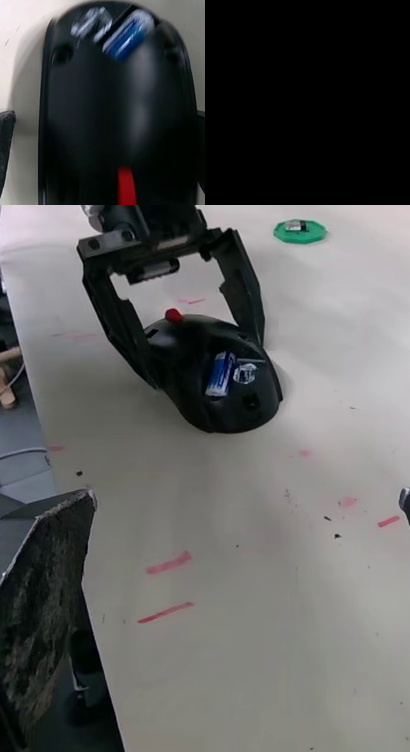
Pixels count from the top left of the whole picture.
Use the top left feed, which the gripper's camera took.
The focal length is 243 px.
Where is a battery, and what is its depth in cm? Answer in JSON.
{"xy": [127, 35], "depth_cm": 9.3}
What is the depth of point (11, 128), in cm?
9.5
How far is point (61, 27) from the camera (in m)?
0.098
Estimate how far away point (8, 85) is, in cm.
10.7
